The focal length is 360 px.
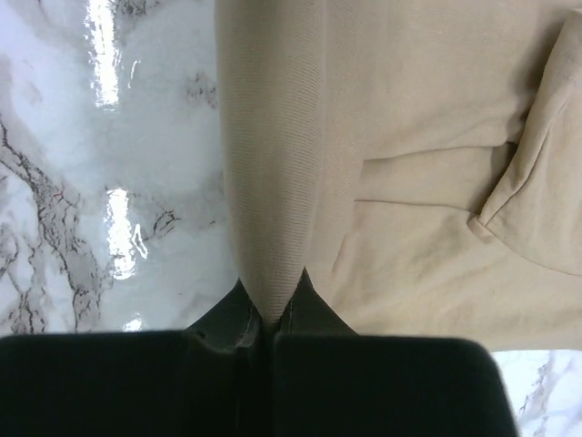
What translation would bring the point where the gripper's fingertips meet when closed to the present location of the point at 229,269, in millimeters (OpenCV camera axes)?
(-25, 4, 24)

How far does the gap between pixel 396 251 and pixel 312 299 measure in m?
0.094

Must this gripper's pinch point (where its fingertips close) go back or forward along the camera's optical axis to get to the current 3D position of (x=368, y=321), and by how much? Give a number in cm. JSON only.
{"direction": "forward", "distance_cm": 3.8}

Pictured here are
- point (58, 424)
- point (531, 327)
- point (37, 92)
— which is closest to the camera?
point (58, 424)

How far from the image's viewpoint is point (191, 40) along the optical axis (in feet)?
0.491

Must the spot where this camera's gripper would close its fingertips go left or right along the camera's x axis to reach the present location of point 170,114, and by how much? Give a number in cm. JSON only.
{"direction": "left", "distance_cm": 4.7}

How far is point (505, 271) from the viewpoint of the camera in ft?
0.640

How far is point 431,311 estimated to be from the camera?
195 millimetres

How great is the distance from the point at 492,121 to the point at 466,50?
0.037 m

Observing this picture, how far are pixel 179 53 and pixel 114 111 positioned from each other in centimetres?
3.7

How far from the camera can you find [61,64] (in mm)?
142

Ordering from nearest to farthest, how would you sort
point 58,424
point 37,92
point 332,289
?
point 58,424 < point 37,92 < point 332,289

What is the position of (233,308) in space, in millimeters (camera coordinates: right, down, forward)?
(-16, 23, 95)

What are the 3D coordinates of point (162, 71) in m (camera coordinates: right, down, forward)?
(-0.055, -0.063, 0.150)

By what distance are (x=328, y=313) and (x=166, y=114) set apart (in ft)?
0.371

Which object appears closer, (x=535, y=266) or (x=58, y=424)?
(x=58, y=424)

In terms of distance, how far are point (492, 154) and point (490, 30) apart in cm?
5.8

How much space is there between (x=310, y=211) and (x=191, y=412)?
0.082m

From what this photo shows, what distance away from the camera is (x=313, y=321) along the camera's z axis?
0.085 m

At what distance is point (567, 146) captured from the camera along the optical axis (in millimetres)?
181

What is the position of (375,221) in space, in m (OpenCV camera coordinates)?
(0.041, 0.001, 0.179)

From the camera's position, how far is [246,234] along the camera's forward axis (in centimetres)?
11.2

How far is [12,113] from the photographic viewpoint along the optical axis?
141 mm

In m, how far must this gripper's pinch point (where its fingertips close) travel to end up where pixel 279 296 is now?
0.047

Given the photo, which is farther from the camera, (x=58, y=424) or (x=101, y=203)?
(x=101, y=203)

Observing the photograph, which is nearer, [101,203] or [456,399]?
[456,399]

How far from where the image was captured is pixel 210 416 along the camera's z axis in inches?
1.87
